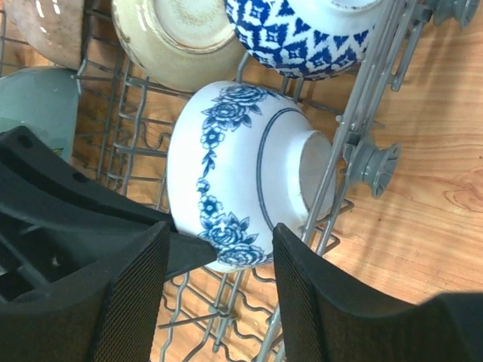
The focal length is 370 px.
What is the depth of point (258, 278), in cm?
30.5
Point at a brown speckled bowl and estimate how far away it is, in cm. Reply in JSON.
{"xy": [44, 3], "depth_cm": 30.0}
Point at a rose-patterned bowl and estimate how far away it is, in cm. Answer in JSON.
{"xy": [249, 153], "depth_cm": 17.9}
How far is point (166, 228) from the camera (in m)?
0.14
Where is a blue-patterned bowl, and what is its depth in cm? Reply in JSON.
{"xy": [304, 22], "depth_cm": 18.5}
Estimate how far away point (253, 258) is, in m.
0.19
